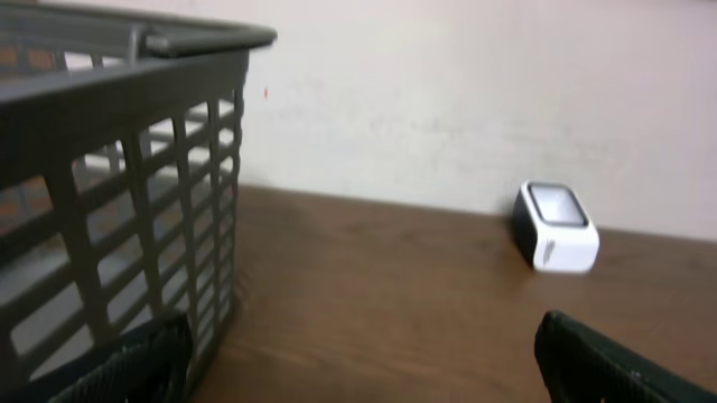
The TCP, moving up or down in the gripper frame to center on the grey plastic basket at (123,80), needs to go 5cm up.
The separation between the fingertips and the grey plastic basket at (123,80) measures 13cm.
